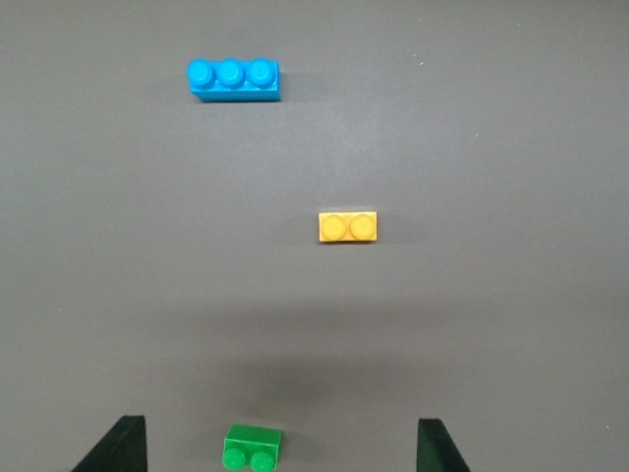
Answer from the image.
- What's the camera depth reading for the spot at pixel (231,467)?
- around 50.4cm
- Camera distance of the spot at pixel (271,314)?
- around 54.4cm
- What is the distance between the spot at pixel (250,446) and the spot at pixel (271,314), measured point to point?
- around 15.1cm
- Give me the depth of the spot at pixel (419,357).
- around 54.4cm
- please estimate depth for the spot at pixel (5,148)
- around 53.8cm
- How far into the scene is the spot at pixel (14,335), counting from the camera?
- around 55.2cm
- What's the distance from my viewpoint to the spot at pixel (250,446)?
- around 51.4cm
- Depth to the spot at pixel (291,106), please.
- around 52.9cm
